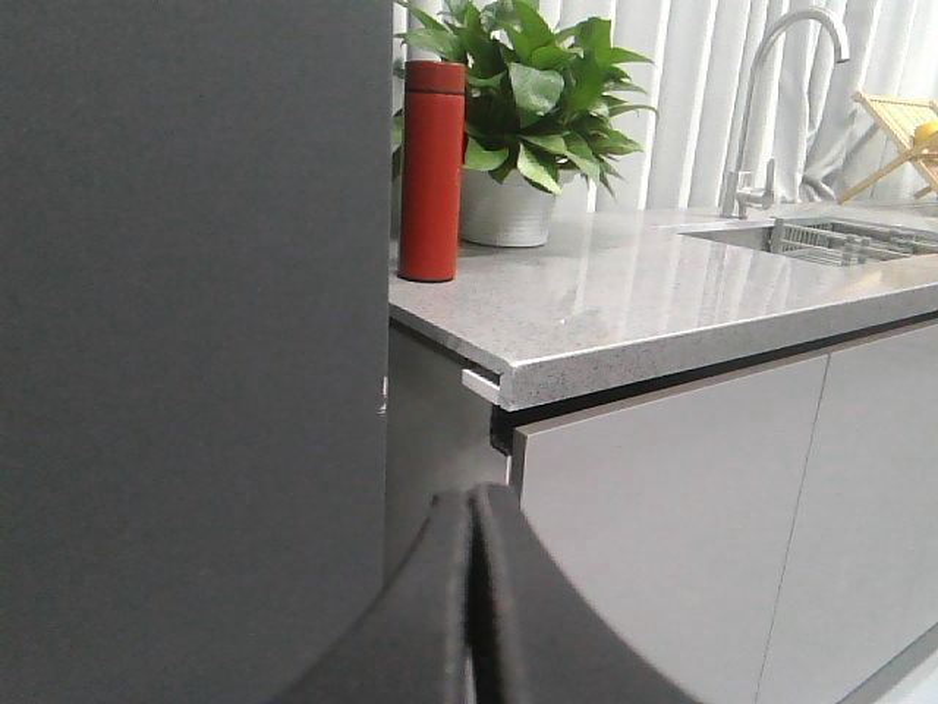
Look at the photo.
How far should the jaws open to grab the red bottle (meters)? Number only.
0.063

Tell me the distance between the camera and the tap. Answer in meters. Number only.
1.568

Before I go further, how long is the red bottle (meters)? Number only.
0.237

